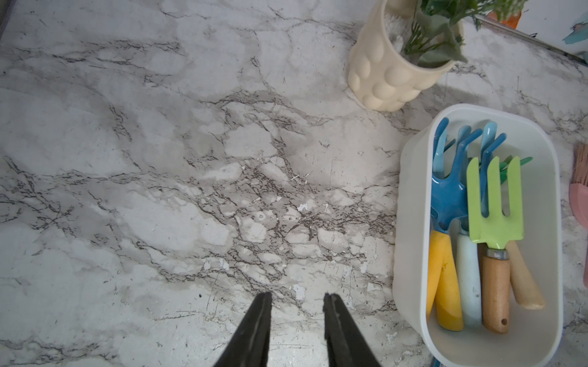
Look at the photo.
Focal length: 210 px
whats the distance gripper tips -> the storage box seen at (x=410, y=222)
17.7 cm
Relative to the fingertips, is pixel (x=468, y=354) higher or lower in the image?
lower
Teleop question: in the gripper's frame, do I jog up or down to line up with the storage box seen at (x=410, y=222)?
down
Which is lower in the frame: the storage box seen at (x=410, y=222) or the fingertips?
the fingertips
